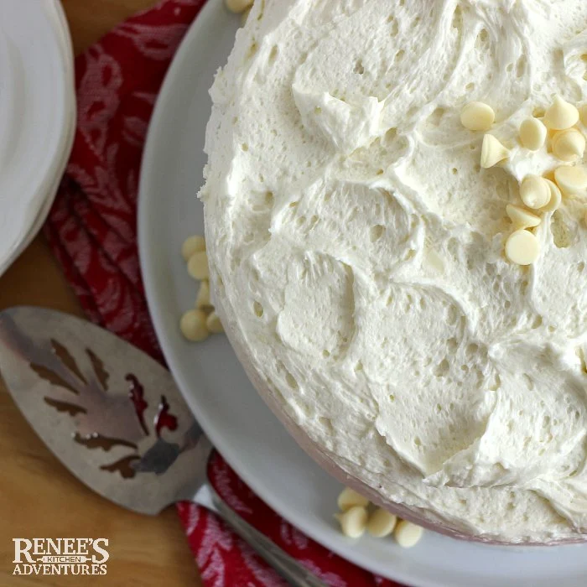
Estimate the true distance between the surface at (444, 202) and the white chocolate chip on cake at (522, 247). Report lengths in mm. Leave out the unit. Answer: 31
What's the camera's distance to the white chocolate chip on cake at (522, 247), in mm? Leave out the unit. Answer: 341
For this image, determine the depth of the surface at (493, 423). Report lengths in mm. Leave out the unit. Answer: 351
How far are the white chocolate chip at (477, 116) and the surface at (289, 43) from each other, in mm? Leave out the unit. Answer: 69
